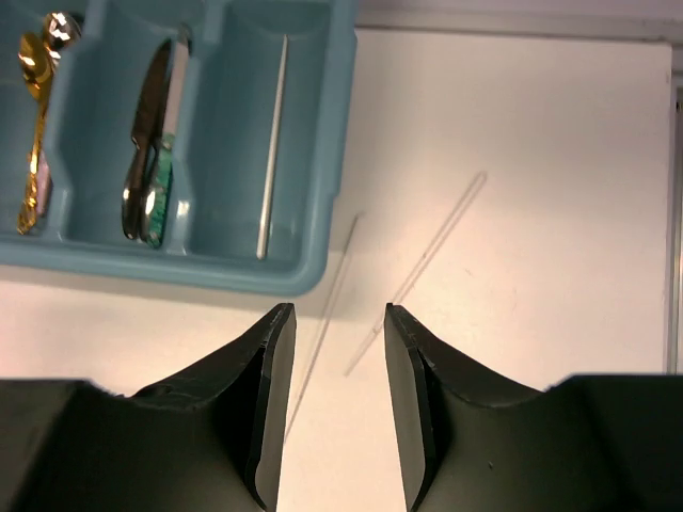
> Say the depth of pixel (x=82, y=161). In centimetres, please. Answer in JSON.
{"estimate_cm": 39.5}
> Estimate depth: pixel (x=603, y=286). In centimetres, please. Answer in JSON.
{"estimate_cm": 38.8}
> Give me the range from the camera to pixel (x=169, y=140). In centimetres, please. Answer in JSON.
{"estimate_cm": 42.4}
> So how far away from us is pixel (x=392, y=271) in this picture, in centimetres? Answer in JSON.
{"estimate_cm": 40.7}
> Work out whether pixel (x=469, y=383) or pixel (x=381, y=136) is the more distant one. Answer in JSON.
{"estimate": "pixel (x=381, y=136)"}
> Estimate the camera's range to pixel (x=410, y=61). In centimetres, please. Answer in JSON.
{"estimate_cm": 42.9}
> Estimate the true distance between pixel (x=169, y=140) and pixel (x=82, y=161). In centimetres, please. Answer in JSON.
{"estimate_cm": 8.2}
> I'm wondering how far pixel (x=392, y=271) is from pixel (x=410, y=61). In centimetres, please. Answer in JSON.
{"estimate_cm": 21.7}
